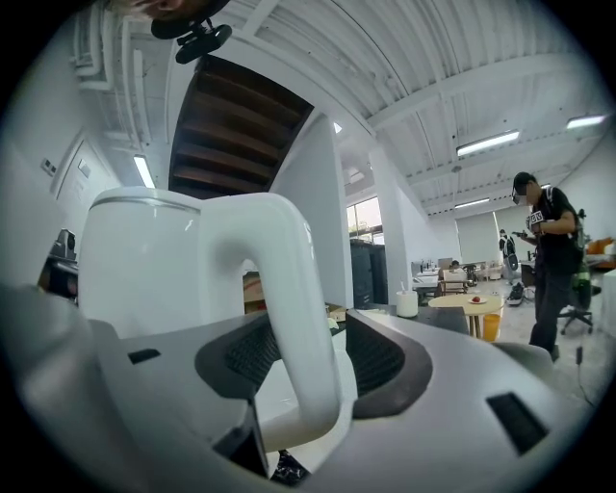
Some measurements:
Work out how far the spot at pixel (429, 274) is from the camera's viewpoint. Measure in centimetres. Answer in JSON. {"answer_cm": 244.3}
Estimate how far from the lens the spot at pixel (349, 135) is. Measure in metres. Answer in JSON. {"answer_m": 1.632}
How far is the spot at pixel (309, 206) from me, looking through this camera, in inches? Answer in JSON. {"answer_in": 55.9}
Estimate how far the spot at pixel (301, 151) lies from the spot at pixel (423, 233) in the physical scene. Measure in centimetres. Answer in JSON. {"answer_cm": 491.0}
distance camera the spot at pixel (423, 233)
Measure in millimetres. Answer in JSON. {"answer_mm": 4286}
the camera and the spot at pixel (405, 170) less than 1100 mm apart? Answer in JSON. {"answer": false}
